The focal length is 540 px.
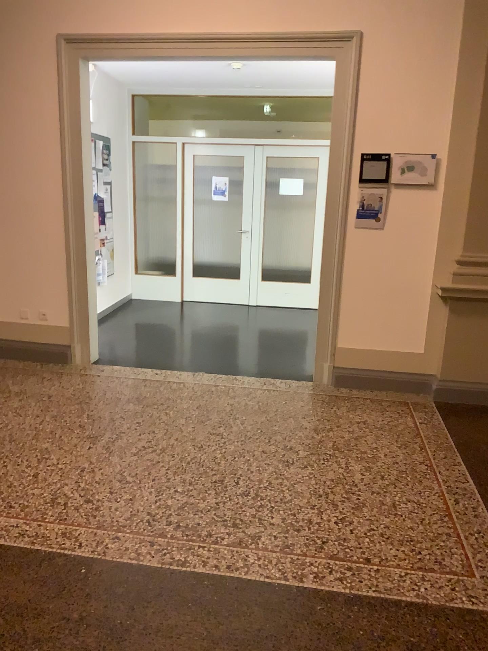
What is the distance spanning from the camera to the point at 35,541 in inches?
91.9

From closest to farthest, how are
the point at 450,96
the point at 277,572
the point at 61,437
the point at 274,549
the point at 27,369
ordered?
the point at 277,572 → the point at 274,549 → the point at 61,437 → the point at 450,96 → the point at 27,369

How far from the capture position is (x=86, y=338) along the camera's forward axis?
4.67 meters

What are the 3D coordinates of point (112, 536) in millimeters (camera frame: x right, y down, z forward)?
(-577, 960, 2383)

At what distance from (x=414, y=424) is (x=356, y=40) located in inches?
106

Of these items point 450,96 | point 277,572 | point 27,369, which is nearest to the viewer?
point 277,572

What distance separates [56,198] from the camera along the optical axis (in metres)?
4.38

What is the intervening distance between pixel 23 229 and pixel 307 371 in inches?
105

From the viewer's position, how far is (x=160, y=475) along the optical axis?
291 cm

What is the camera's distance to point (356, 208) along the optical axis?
4.06 meters

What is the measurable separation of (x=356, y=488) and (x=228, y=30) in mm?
3249

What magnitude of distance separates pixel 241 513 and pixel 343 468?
2.41 ft

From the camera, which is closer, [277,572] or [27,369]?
[277,572]

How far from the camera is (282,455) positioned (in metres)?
3.19

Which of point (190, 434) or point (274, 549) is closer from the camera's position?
point (274, 549)

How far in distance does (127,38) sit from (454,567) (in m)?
3.98

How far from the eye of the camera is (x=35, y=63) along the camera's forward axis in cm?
420

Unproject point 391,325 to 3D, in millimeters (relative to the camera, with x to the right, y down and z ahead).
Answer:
(1159, 56, 4227)

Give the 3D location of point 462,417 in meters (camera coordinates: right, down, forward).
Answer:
(1.53, 0.69, 3.78)

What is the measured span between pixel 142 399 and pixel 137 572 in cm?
186

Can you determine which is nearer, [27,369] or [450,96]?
[450,96]

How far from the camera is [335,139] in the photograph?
3.96 meters

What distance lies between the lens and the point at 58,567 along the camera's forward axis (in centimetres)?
219
